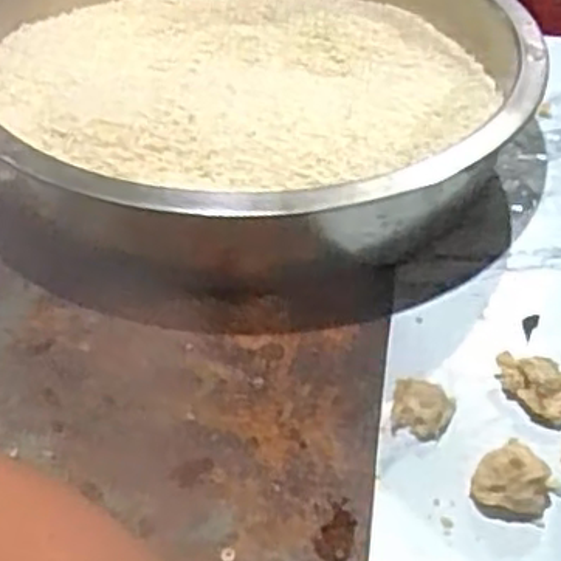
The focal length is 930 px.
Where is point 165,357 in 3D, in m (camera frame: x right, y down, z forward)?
(-0.060, 0.039, 0.487)

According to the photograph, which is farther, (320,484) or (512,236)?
(512,236)

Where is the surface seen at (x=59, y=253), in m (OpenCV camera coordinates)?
(-0.129, -0.016, 0.541)

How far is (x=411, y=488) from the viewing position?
0.428 metres

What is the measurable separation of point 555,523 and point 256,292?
198mm

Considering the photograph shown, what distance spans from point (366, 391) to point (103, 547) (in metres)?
0.185

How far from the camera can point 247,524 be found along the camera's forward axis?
0.415 meters

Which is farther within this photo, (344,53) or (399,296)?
(344,53)

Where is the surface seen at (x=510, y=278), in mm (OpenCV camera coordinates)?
(133, -2, 542)

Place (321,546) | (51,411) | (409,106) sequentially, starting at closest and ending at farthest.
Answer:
(321,546) → (51,411) → (409,106)

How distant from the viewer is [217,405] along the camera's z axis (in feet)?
1.520

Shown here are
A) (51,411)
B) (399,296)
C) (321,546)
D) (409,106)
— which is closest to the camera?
(321,546)

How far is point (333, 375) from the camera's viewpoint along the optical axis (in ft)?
1.566

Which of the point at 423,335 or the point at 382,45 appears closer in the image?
the point at 423,335

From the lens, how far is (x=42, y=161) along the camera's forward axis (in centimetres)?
48.3

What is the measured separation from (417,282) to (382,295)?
0.023 m

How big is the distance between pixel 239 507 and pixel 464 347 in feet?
0.482

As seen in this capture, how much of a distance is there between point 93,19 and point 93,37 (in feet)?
0.094

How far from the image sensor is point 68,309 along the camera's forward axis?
0.510 m

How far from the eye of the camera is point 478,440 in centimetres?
44.7

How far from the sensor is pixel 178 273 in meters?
0.532

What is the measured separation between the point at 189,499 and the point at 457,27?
0.417 m

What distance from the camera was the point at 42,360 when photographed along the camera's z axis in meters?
0.481
